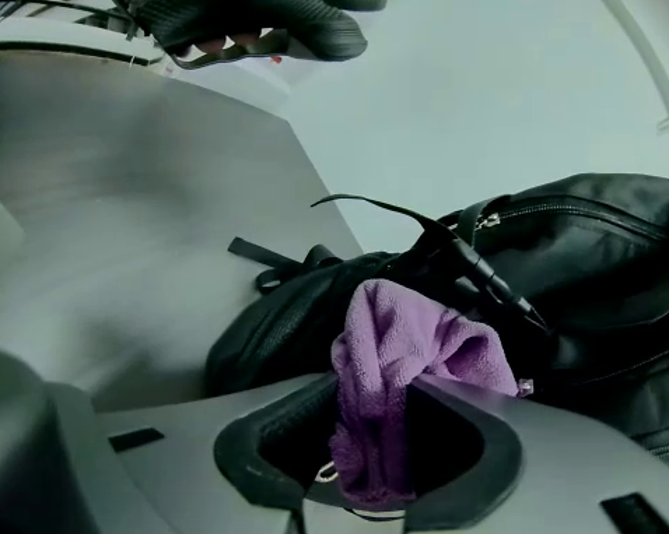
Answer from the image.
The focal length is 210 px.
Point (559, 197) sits 8.2cm from the camera.
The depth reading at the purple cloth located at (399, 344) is 10.1cm.
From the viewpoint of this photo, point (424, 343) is 10.2cm away.
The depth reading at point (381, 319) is 11.1cm.
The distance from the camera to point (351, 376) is 9.9cm.
